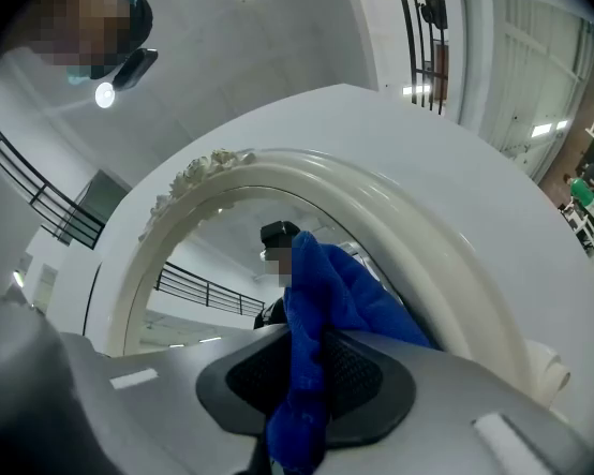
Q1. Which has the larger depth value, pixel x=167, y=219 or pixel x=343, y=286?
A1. pixel x=167, y=219

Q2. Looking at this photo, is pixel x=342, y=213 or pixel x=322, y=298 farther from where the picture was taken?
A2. pixel x=342, y=213

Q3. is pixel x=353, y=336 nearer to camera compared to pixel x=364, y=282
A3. yes

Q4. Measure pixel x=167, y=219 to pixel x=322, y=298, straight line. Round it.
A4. 33cm

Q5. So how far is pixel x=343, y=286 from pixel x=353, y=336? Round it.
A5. 3cm

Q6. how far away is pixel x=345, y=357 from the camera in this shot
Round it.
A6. 7cm

